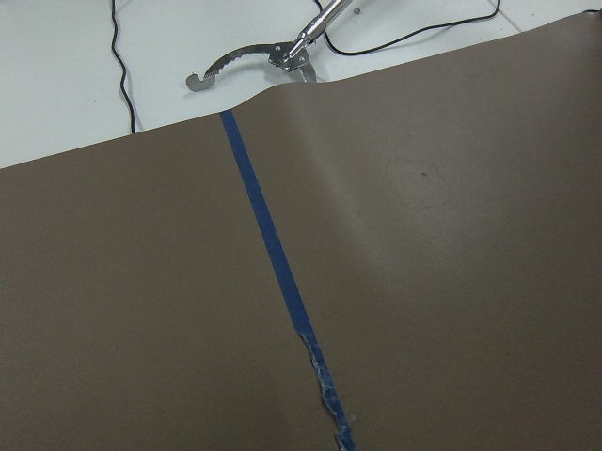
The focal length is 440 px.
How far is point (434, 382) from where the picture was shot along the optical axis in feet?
0.798

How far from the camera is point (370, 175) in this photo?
321mm

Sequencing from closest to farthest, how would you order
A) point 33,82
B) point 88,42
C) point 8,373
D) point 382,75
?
point 8,373
point 382,75
point 33,82
point 88,42

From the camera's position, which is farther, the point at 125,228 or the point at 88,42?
the point at 88,42

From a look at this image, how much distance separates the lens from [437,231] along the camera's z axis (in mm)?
293

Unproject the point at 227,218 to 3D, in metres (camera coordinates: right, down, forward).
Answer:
(-0.052, -0.007, 0.305)

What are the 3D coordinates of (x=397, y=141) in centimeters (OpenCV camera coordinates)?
(7.4, -6.7, 33.7)

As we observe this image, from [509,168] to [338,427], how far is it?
0.218 m

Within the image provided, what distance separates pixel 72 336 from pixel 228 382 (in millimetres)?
101

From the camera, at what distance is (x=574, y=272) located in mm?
274

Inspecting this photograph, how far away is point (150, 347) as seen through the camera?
26.0 centimetres

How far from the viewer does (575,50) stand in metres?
0.386

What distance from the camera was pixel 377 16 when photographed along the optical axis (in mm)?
595

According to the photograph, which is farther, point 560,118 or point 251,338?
point 560,118

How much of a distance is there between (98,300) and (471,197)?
0.259 m

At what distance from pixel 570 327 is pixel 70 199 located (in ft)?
1.123

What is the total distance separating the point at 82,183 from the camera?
12.86 inches

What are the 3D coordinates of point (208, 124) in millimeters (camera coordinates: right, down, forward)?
(-75, -84, 353)

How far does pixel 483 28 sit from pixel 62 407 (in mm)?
622

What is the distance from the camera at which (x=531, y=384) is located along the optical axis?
241mm

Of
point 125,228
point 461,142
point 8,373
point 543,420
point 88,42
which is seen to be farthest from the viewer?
point 88,42

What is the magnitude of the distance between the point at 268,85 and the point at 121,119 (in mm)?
175

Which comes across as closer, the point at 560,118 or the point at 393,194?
the point at 393,194
